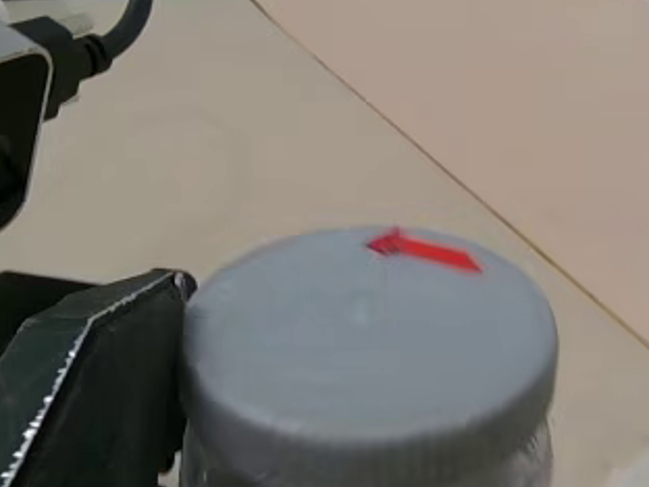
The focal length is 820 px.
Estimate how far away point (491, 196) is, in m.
0.432
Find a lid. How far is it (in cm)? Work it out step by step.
Pixel: (367, 327)
Opposite edges: (190, 369), (556, 355)
Size in the image = sqrt((556 - 190)**2 + (369 - 355)**2) = 366 px
Physical size ~ 4.3 cm
Depth = focal length * physical size / size in the image = 820 * 4.3 / 366 = 9.6 cm
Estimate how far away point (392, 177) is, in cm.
44.4
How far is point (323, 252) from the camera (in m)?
0.104
